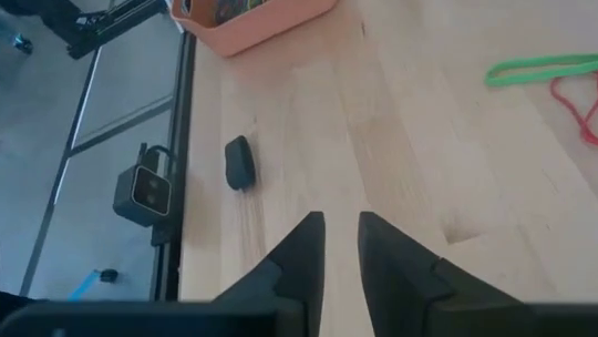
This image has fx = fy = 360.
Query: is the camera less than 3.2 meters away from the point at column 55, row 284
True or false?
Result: true
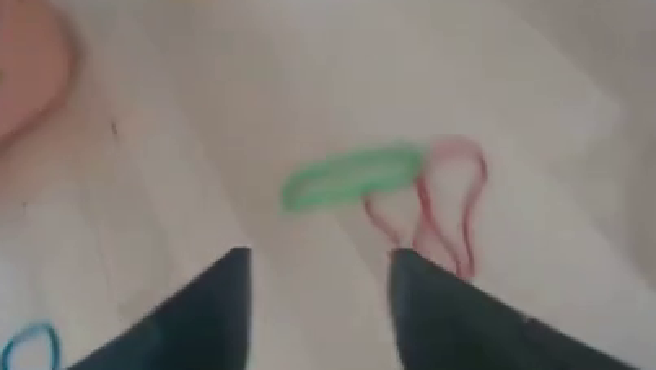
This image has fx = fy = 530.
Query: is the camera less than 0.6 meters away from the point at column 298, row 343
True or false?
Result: true
